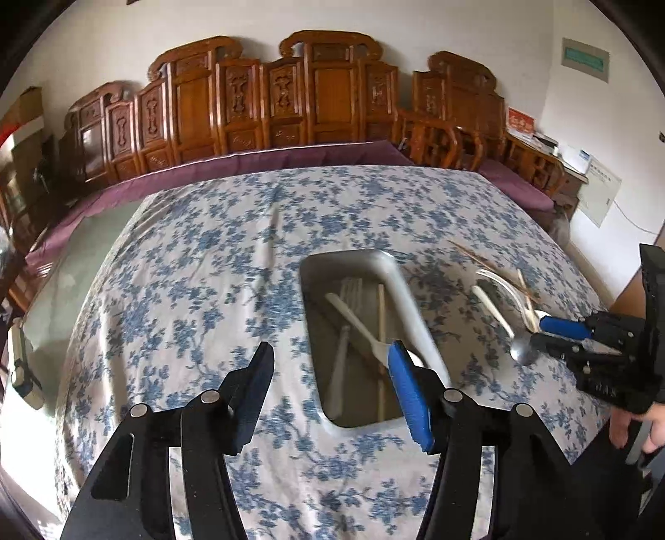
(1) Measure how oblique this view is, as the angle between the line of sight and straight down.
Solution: 46 deg
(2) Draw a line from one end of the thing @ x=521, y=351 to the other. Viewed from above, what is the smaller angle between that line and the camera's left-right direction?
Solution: 78 deg
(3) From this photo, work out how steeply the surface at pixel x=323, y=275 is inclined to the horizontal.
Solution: 70 deg
